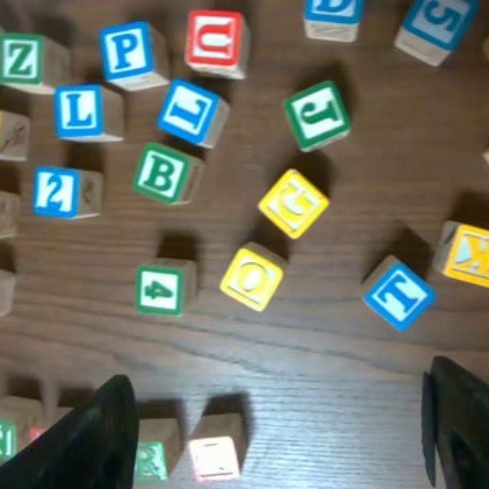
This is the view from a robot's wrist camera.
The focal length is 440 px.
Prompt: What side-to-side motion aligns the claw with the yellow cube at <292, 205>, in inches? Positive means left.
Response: -0.5

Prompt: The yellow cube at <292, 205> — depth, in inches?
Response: 10.0

